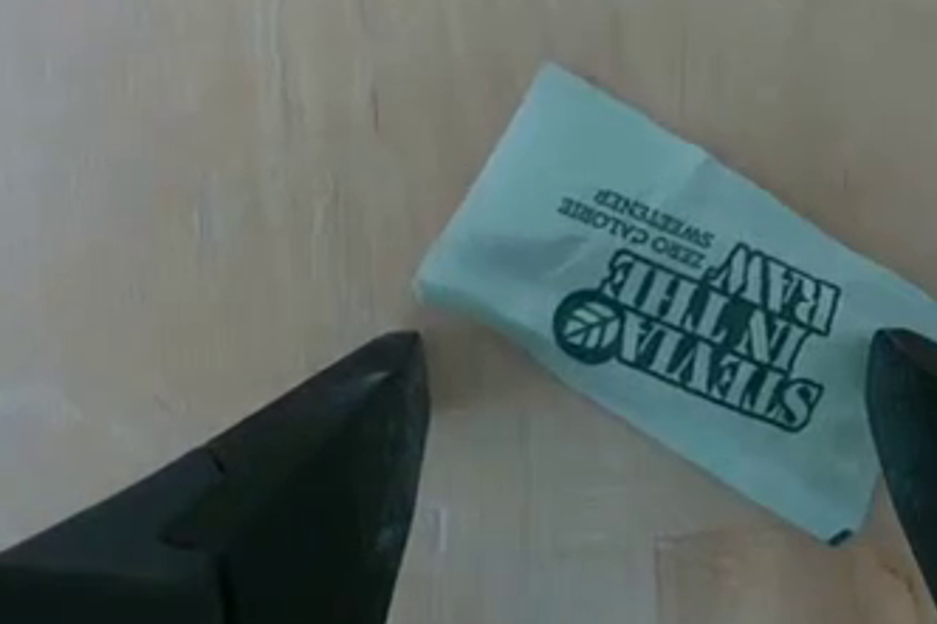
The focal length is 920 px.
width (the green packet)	1.2 inches
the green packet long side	2.1 inches
